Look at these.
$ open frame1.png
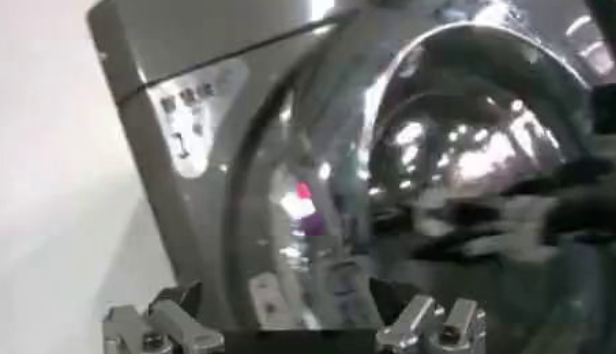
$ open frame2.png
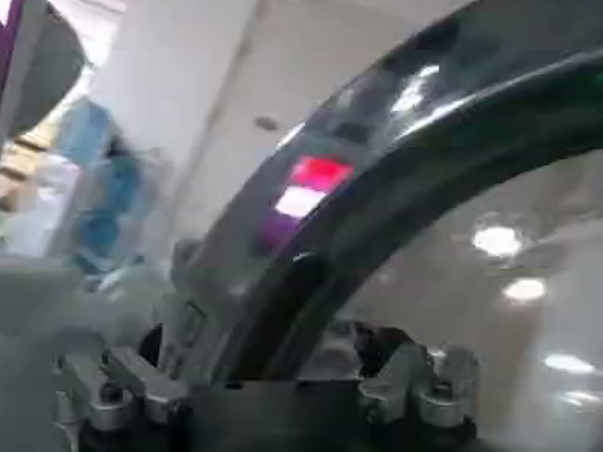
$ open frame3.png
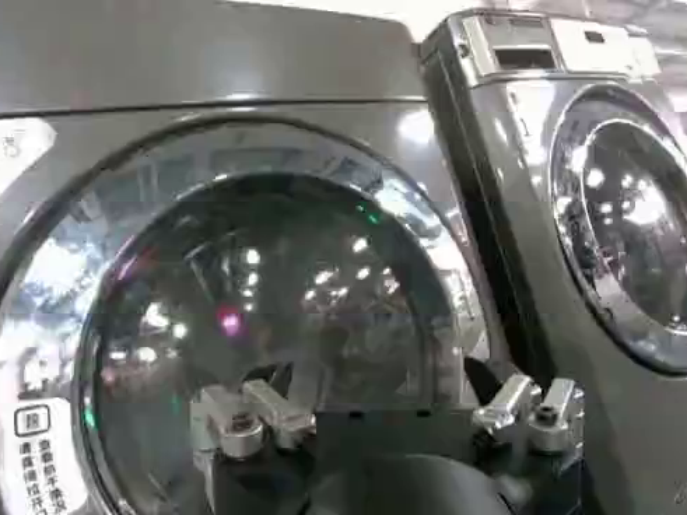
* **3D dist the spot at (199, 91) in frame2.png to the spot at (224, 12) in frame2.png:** 44 cm.
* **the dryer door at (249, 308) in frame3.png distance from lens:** 53 cm.
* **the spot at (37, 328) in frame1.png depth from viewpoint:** 106 cm.
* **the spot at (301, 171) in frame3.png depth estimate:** 55 cm.
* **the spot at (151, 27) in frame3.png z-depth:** 51 cm.
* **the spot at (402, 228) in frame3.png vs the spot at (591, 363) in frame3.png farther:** The spot at (591, 363) in frame3.png.
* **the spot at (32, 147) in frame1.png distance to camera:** 114 cm.
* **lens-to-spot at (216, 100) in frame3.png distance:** 52 cm.
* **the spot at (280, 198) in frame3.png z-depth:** 55 cm.
